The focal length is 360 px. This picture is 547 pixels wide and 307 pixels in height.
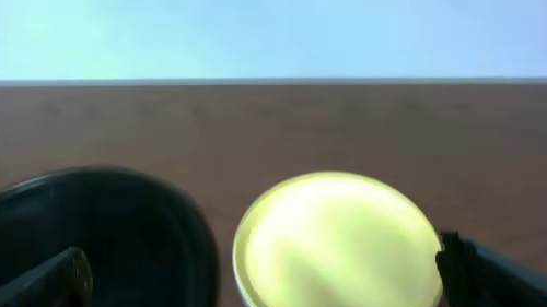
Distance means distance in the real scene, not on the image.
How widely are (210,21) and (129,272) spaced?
41.0cm

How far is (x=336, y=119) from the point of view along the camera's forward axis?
0.528 metres

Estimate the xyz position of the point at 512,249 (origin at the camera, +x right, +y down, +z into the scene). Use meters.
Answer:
(0.225, 0.090, 0.347)

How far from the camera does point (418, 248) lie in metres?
0.334

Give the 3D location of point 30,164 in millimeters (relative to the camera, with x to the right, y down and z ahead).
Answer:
(-351, 16, 492)

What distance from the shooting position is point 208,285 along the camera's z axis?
13.06 inches

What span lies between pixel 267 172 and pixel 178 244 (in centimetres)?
14.2

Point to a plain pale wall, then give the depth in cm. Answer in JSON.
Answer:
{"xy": [258, 11], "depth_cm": 55.9}

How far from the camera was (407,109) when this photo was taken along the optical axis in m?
0.535

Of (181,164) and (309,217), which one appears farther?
(181,164)

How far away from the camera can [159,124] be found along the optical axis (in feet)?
1.803

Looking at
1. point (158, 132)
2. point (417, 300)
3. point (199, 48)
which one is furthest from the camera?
point (199, 48)

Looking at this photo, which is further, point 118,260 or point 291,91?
point 291,91

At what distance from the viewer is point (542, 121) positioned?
491 millimetres

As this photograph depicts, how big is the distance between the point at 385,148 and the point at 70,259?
0.435m

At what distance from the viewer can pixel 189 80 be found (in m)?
0.656

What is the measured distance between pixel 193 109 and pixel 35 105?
31.0cm

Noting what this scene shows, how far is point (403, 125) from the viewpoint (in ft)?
1.666
